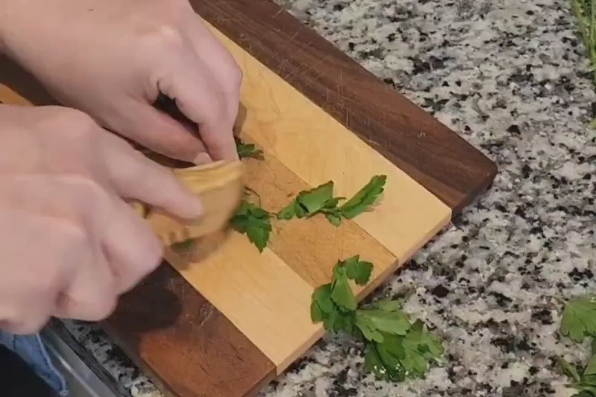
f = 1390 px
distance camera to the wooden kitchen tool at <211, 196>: 90.1 cm.
